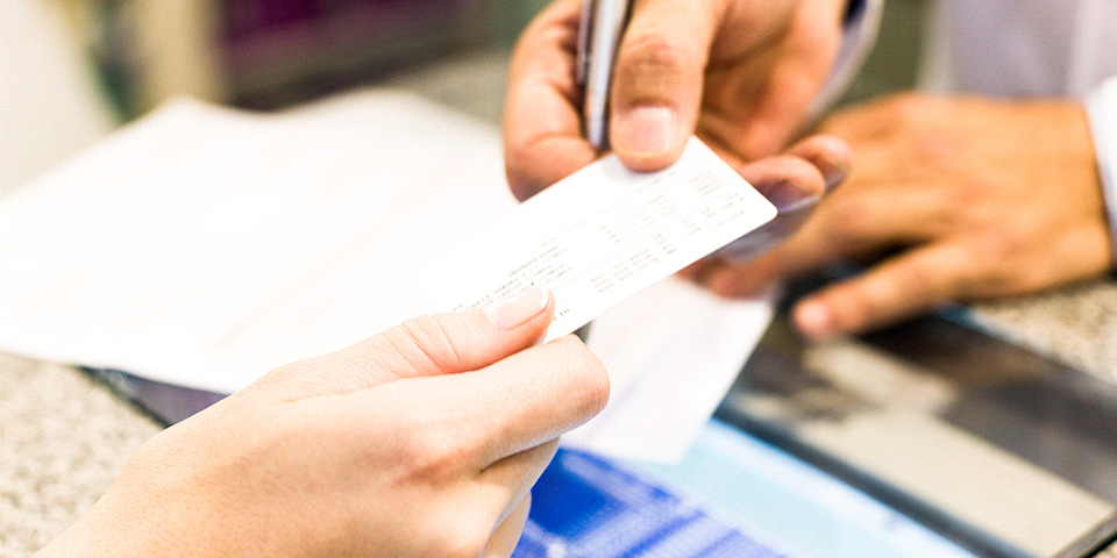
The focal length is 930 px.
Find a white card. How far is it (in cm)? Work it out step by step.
Pixel: (605, 235)
Edges: (433, 293), (754, 188)
Size in the image = √((754 − 433)² + (293 − 188)²) = 338 px
Real size ≈ 7.6 cm
Distance from the camera = focal length × real size / size in the image = 930 × 7.6 / 338 = 20.9 cm
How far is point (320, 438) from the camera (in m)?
0.168
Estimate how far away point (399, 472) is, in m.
0.170
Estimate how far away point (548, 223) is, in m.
0.213
